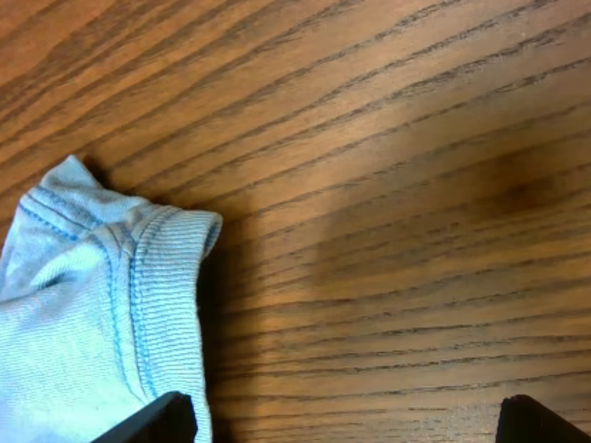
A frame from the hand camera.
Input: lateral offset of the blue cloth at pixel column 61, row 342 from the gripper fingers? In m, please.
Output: Something like 0.093 m left.
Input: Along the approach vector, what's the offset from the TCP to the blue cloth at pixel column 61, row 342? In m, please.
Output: Roughly 0.051 m.
